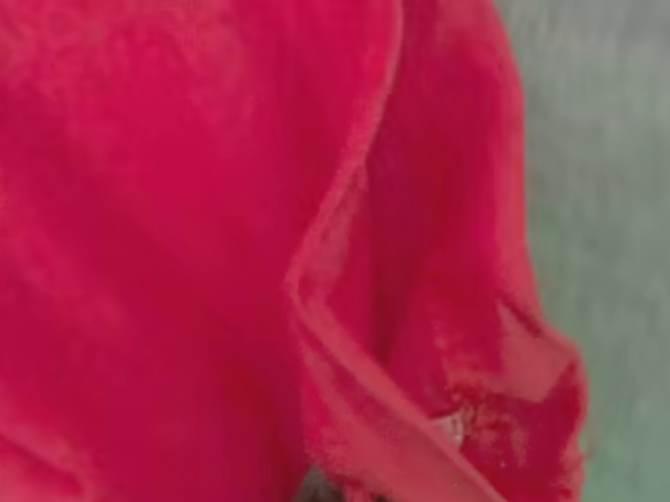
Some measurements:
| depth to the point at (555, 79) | 11.5 cm |
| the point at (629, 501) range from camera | 11.4 cm |
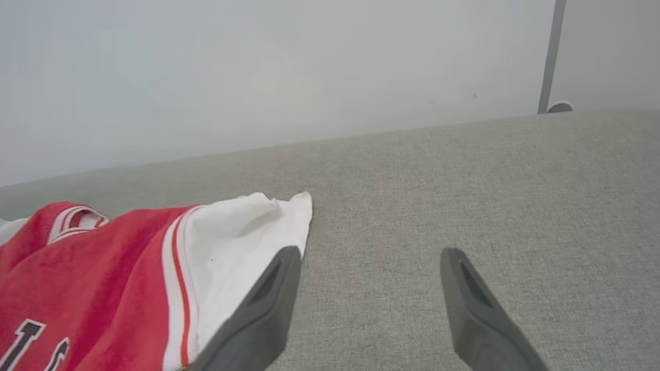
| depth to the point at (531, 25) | 44.7 cm |
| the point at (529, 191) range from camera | 26.3 cm |
